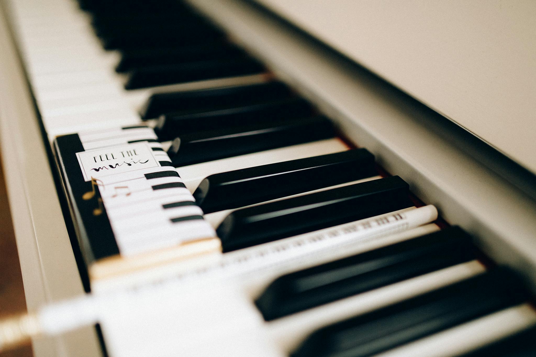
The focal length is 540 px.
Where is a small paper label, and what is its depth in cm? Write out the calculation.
Position in the image: (116, 159)
Edges: (80, 165), (152, 155)
Apparent size = √((152 - 80)² + (165 - 155)²) = 73 px
Actual size ≈ 3.3 cm
Depth = focal length × actual size / apparent size = 540 × 3.3 / 73 = 24.4 cm
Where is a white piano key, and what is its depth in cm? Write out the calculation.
Position in the image: (364, 304)
Edges: (271, 334), (482, 265)
Apparent size = √((482 - 271)² + (334 - 265)²) = 222 px
Actual size ≈ 8.3 cm
Depth = focal length × actual size / apparent size = 540 × 8.3 / 222 = 20.2 cm
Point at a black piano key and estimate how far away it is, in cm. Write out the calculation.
Position in the image: (365, 272)
Edges: (257, 304), (469, 241)
Apparent size = √((469 - 257)² + (304 - 241)²) = 221 px
Actual size ≈ 8.6 cm
Depth = focal length × actual size / apparent size = 540 × 8.6 / 221 = 21.0 cm
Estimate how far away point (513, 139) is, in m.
0.22
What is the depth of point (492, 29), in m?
0.22
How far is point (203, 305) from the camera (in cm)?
20.1
